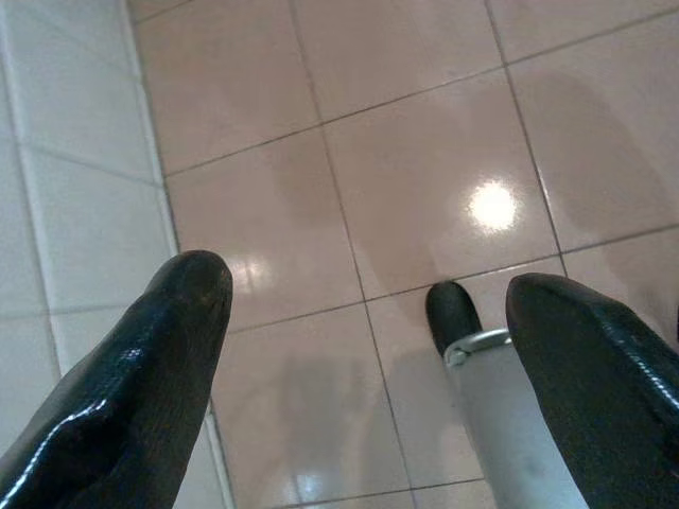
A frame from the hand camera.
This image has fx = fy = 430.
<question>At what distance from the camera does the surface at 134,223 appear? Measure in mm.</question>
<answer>631</answer>
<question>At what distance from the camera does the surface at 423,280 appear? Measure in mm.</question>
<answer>655</answer>
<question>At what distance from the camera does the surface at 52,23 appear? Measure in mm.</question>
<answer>569</answer>
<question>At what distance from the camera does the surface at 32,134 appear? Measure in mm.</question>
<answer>493</answer>
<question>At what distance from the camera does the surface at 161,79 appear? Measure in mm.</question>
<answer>769</answer>
